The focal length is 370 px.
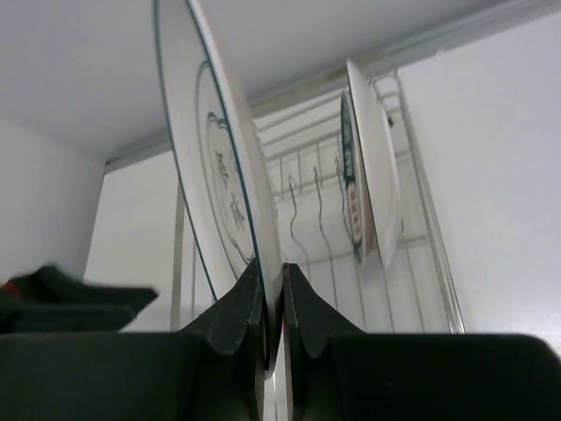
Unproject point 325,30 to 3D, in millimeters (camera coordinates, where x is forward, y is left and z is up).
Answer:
(540, -65, 260)

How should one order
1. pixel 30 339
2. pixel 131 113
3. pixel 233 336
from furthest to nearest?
pixel 131 113 → pixel 233 336 → pixel 30 339

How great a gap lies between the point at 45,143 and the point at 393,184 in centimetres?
83.9

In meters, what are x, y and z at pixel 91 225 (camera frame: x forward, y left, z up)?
(0.906, 0.466, -0.036)

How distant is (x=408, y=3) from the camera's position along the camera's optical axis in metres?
0.497

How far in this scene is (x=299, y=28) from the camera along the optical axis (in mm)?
539

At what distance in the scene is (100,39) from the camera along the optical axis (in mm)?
561

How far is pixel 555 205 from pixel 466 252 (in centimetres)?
9.3

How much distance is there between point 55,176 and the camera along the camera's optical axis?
2.810 feet

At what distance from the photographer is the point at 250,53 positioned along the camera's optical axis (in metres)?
0.582

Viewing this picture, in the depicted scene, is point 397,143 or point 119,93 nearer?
point 397,143

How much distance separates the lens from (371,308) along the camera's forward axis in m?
0.422

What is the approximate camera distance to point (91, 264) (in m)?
0.750

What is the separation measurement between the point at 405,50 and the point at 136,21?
38.2cm

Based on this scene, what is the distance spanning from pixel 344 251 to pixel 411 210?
0.094 m

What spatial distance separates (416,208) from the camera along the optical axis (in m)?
0.432

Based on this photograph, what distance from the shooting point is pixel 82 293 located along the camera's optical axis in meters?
0.358

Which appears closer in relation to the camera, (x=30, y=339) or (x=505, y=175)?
(x=30, y=339)

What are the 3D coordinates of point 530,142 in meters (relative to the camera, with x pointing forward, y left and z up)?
(0.392, -0.265, 0.073)

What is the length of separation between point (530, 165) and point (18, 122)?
907 millimetres

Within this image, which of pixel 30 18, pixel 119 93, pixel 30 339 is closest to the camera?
pixel 30 339

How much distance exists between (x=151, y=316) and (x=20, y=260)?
37.2cm
